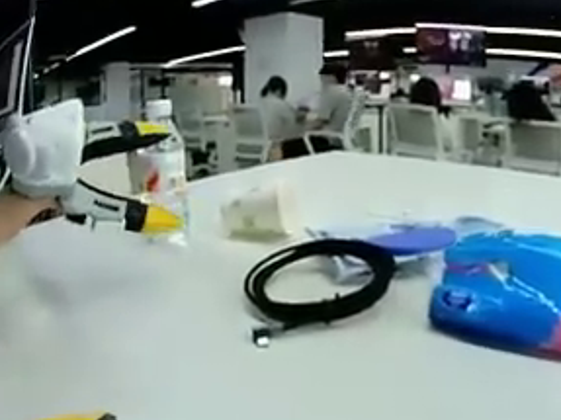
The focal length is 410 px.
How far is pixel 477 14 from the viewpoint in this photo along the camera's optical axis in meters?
4.517

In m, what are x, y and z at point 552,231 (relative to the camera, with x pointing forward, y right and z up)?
(0.496, 0.382, -0.026)

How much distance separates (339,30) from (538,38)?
105.18 inches

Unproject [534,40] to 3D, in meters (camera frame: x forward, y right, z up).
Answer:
(4.266, 3.153, 2.273)

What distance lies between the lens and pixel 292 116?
3514 millimetres

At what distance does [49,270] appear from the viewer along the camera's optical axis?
0.447m

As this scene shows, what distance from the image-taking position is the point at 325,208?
2.140ft

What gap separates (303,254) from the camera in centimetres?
41.0

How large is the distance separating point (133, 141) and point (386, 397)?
0.367 metres

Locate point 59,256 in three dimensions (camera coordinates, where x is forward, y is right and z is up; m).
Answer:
(0.488, -0.293, -0.056)

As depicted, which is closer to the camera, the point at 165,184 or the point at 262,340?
the point at 262,340

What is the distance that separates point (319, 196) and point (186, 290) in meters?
0.397

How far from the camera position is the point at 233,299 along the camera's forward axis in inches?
14.33

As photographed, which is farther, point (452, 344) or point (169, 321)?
point (169, 321)

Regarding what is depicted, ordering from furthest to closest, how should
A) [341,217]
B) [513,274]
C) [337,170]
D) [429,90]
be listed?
[429,90] > [337,170] > [341,217] > [513,274]

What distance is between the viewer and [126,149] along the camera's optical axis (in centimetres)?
44.0

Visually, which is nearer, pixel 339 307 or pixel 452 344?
pixel 452 344

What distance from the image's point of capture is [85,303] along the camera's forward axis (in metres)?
0.364

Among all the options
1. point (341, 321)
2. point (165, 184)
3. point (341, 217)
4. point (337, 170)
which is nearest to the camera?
point (341, 321)

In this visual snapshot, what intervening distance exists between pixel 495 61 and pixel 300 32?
100.79 inches

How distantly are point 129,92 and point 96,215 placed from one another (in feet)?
17.766

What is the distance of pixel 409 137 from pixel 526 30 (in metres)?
3.195

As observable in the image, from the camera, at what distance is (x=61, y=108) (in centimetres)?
32.3
